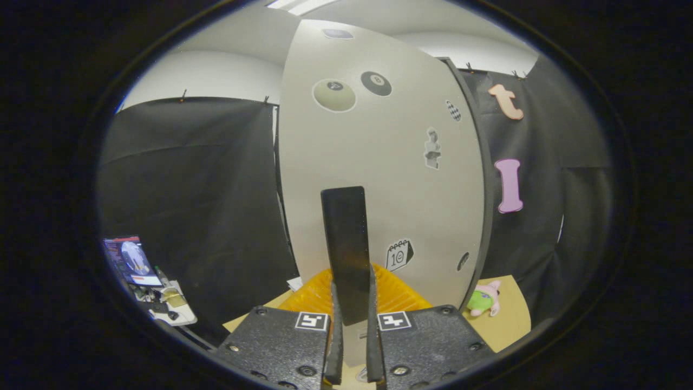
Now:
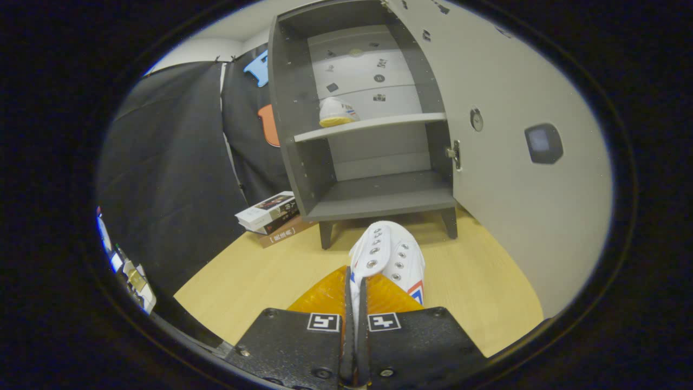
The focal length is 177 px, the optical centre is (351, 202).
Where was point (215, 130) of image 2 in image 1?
[269, 185]
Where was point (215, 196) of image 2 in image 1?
[263, 243]
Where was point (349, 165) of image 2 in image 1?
hidden
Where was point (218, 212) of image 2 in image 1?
[264, 256]
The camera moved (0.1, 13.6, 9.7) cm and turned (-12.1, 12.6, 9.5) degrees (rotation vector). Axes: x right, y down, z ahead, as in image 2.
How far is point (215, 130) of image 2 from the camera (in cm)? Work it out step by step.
Match in image 1: (269, 185)
Lens distortion: too large to triangulate
Estimated depth: about 39.4 cm
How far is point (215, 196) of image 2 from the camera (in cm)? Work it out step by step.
Match in image 1: (263, 243)
Lens distortion: too large to triangulate
Estimated depth: about 42.3 cm
